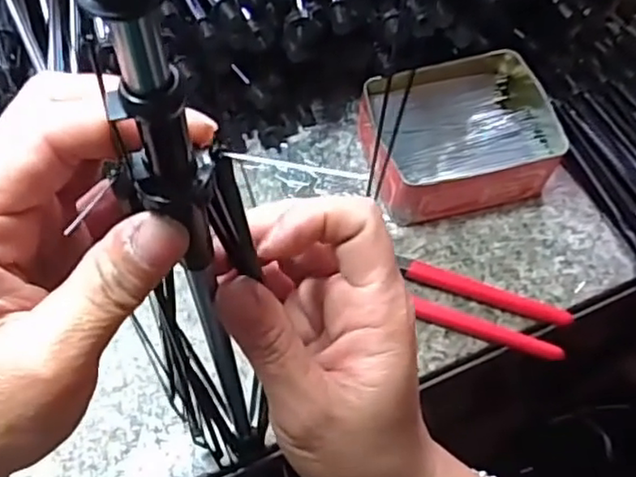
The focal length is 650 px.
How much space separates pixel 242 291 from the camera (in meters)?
0.21

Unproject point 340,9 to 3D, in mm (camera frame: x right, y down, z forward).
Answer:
(11, -146, 438)

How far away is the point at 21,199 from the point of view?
0.520 ft

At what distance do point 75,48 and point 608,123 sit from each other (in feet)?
1.32

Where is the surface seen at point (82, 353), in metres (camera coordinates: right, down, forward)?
(-0.062, 0.031, 0.162)

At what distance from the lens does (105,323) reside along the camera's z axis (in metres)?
0.17

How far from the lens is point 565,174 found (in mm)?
505

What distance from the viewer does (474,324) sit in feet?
1.43

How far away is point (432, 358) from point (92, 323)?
0.30 m

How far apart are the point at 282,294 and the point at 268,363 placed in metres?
0.06

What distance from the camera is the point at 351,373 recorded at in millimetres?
225

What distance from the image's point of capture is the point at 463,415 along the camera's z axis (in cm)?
103.9

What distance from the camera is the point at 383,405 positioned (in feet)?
0.73

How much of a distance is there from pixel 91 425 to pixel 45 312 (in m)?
0.25

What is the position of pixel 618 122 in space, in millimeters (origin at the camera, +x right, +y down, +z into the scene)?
(226, -86, 536)

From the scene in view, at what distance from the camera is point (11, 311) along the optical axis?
0.16 m

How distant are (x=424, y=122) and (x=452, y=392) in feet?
2.13
